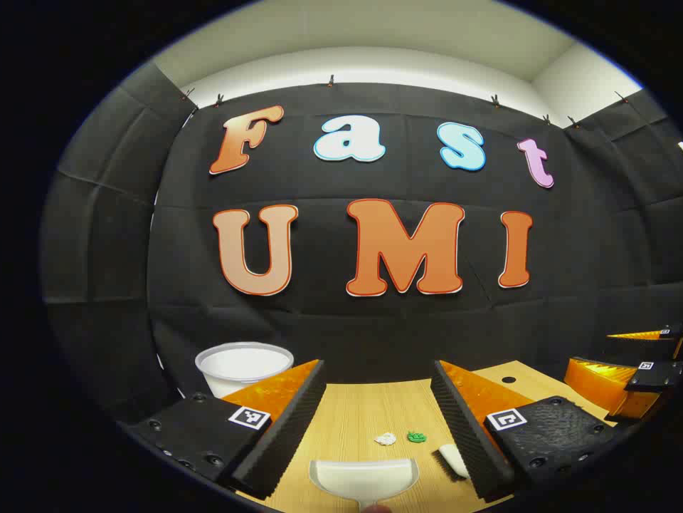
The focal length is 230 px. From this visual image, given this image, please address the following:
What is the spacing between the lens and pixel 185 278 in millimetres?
526

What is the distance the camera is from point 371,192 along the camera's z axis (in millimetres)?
534

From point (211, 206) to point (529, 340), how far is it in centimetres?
105.6

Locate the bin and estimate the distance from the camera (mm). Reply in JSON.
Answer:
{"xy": [244, 364], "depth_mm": 434}

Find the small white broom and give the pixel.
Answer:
(452,459)

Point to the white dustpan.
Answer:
(363, 477)

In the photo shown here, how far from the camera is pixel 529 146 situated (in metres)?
0.496

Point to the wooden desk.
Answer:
(356, 413)

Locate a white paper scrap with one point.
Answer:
(385, 439)

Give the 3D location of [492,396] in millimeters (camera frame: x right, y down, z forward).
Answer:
(59, 66, 61)

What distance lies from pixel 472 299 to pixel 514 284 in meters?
0.142

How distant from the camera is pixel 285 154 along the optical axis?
0.562 m

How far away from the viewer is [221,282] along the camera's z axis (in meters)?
0.538

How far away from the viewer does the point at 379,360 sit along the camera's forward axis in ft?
1.708

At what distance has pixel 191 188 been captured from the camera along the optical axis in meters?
0.581

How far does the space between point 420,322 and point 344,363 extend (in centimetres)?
22.9

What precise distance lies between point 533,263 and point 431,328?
376 millimetres

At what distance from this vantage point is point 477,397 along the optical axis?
6.4cm

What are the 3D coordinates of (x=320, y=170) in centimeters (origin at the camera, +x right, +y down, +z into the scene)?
(-6.0, -24.9, 54.8)

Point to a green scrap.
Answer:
(417,436)
